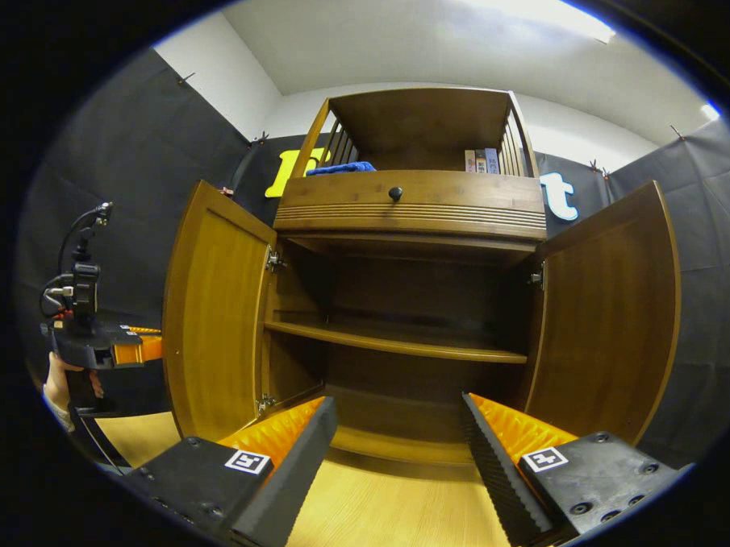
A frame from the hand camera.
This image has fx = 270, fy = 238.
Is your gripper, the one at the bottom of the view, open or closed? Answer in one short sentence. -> My gripper is open.
Does the camera see the spot at 556,206 from a shorter distance than the spot at 310,184? -> No
Depth-wise, which is further back, the blue cloth at 341,168 or the brown wooden shoe cabinet at 410,204? -> blue cloth
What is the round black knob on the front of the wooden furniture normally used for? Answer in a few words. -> Pulling the drawer open
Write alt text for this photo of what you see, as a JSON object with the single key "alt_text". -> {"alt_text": "Fisheye view past two black-and-orange gripper fingers towards a brown wooden cabinet with both doors open and empty shelves inside."}
Depth-wise, the spot at 422,188 or the spot at 518,175: which comes first? -> spot at 422,188
farther from camera: the spot at 459,450 or the spot at 185,225? -> spot at 459,450
